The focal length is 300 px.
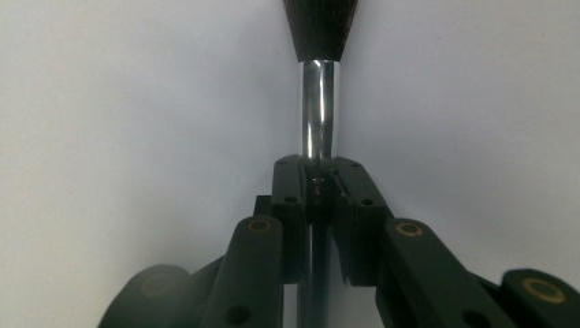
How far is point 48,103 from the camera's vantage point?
0.12 m

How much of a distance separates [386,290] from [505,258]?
6.8cm

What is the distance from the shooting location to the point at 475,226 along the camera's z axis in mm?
108

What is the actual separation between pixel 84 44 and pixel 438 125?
135 mm

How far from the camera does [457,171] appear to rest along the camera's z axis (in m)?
0.10

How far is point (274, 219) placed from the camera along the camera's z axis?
7.0cm

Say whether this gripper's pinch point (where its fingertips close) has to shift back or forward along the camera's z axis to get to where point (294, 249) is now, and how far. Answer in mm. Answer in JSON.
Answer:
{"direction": "back", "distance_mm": 39}

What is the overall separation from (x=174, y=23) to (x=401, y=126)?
90 mm

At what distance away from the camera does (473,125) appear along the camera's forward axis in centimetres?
10.2

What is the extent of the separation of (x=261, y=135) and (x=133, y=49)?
2.31 inches

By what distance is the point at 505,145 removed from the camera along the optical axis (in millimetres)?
102

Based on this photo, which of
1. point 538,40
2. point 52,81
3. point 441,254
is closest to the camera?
point 441,254

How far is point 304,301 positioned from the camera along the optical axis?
95mm

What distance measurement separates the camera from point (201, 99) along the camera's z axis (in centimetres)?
11.2

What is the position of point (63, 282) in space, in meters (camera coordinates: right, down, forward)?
(-0.103, 0.054, 0.135)

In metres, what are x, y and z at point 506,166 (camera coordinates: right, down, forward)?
(0.076, 0.001, 0.103)

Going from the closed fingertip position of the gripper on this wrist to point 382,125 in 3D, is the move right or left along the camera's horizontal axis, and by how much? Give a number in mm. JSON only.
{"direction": "right", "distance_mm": 24}

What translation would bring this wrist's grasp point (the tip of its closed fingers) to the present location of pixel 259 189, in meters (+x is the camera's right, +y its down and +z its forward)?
(-0.021, 0.001, 0.003)

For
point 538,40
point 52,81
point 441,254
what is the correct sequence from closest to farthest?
point 441,254 < point 538,40 < point 52,81

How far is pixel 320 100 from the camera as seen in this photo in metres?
0.08

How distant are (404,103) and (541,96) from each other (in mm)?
44

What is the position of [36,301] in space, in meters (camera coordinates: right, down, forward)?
(-0.119, 0.064, 0.139)

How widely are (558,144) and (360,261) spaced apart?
0.08 meters

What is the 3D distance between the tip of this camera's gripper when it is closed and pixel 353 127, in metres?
0.03

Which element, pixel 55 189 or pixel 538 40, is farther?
pixel 55 189

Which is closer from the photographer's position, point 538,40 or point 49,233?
point 538,40

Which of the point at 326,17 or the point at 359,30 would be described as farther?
the point at 359,30
